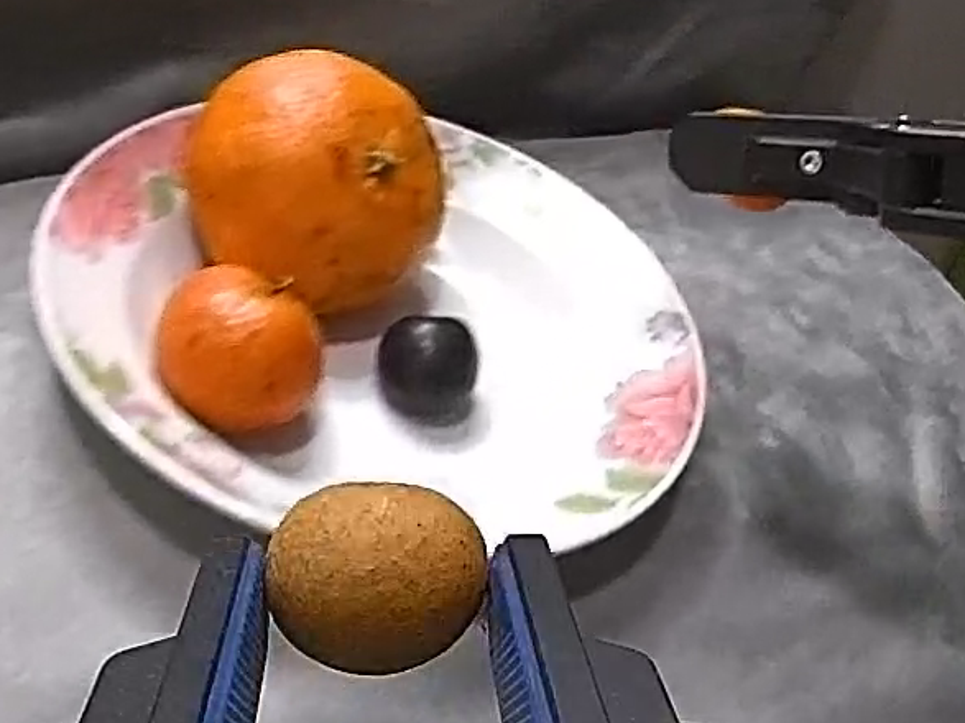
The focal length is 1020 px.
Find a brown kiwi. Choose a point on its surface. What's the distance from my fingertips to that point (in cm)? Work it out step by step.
Where the fingertips would meet: pixel (376, 571), depth ≈ 13.1 cm
Brown kiwi: pixel (375, 577), depth ≈ 11.2 cm
Ahead = object depth - fingertip depth = 11.2 - 13.1 = -1.9 cm
Right of the fingertips ≈ 0.0 cm
Down from the fingertips ≈ -0.4 cm
Straight-line distance = √(ahead² + right² + down²) = √((-1.9)² + 0.0² + (-0.4)²) = 1.9 cm
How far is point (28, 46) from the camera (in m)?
0.292
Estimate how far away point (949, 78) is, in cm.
56.0
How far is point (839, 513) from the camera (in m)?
0.273
